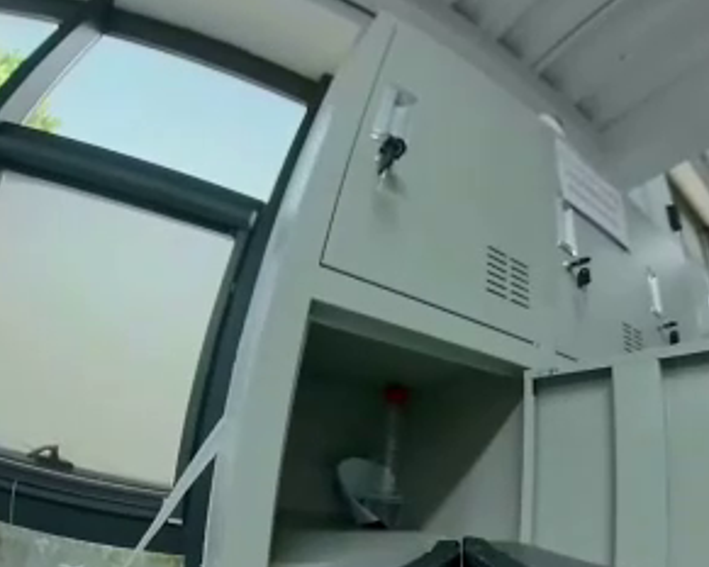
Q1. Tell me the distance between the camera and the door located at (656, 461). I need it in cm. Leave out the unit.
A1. 22.2

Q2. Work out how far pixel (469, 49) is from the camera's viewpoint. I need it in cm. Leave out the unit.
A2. 128.3

